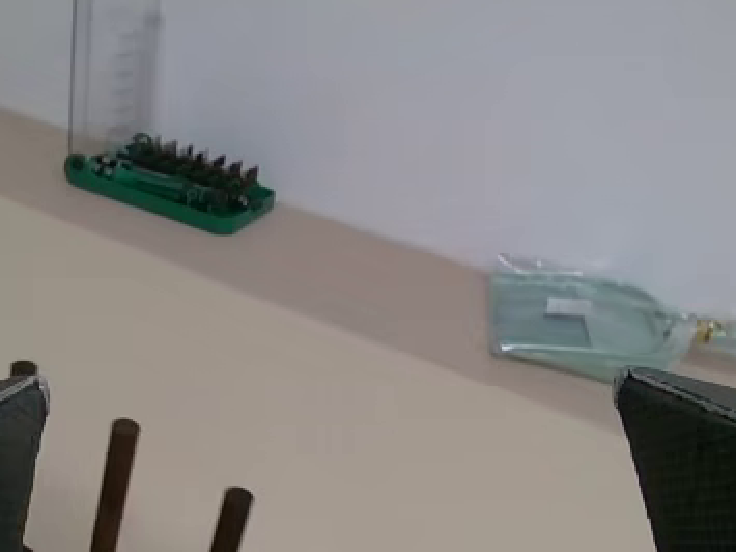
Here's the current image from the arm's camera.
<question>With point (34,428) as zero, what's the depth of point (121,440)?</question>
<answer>Roughly 0.137 metres.</answer>
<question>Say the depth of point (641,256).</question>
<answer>0.654 metres.</answer>
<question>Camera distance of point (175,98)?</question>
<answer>The depth is 0.729 metres.</answer>
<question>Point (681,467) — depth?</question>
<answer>I'd say 0.092 metres.</answer>
